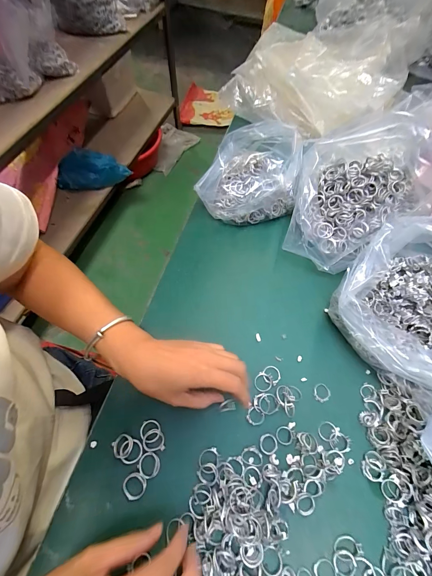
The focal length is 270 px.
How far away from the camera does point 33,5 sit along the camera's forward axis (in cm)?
73.3

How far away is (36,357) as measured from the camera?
34.9cm

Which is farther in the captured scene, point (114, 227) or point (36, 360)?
point (114, 227)

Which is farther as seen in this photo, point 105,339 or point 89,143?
point 89,143

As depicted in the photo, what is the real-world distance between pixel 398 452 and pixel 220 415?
0.652 feet

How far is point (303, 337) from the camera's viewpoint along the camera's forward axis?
361 mm

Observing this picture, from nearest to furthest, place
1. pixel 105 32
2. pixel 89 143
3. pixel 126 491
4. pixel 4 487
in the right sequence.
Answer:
pixel 4 487 < pixel 126 491 < pixel 105 32 < pixel 89 143

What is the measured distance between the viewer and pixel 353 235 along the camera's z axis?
382mm

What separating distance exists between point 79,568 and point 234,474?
0.144 meters

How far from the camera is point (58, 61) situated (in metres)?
0.806

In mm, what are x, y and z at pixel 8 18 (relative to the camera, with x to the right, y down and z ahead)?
(-510, -666, 662)

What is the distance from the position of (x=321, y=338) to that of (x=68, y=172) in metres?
1.161

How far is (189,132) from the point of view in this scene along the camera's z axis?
1528mm

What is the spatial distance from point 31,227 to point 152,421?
241 mm

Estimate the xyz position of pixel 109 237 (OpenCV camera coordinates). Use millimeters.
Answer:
(-527, -250, 1346)

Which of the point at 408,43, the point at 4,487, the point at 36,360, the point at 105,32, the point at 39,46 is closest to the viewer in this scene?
the point at 4,487

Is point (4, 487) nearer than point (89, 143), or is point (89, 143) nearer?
point (4, 487)

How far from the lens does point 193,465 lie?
0.289 m

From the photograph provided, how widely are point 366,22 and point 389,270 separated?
74.7cm

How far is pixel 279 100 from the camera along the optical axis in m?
0.548

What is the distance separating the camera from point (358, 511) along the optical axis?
11.01 inches

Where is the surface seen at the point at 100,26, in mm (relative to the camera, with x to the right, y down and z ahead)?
(-380, -866, 886)

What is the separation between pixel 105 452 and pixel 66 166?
1124 millimetres
